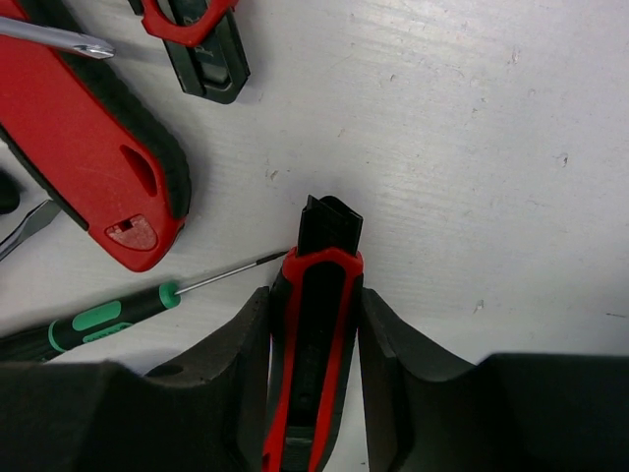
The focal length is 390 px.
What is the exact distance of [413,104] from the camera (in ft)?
0.410

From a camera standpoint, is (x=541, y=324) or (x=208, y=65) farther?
(x=541, y=324)

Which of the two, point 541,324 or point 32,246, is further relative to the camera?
point 541,324

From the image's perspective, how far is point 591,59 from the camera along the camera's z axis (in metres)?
0.121

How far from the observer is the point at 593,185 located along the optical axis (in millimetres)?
141

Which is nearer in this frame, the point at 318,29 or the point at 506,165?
the point at 318,29

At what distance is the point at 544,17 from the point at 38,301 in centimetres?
20.5

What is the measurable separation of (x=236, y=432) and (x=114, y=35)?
0.370ft

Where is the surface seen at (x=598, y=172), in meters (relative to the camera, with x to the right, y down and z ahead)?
(0.101, -0.024, 0.138)

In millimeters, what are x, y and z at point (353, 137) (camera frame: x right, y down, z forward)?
(11, -34, 129)

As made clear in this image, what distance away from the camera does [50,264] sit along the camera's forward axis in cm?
14.5

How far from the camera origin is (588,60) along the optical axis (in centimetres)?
12.1

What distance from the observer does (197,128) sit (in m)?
0.125

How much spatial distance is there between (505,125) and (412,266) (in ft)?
0.199

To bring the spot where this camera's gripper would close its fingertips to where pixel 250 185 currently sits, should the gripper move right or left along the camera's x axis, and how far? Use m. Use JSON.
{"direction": "left", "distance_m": 0.022}

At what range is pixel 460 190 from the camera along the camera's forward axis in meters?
0.139

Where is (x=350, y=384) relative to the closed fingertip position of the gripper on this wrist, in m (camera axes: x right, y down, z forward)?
(0.017, 0.045, 0.032)

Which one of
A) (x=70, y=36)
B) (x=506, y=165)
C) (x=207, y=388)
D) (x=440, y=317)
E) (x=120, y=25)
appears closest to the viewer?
(x=207, y=388)

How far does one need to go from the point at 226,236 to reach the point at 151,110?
49 millimetres

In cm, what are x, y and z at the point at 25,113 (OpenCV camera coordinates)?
(-8.0, -3.4, 10.4)

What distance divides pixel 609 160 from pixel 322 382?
0.130 m

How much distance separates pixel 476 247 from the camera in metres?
0.150

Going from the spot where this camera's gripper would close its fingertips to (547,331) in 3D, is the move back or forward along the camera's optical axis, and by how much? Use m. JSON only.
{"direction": "forward", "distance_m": 0.023}

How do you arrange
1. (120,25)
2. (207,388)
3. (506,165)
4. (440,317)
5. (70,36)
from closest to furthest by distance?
(207,388)
(70,36)
(120,25)
(506,165)
(440,317)

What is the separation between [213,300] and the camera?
155 millimetres

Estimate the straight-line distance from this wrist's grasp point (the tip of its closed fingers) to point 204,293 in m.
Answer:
0.044

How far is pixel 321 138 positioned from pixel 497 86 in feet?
0.194
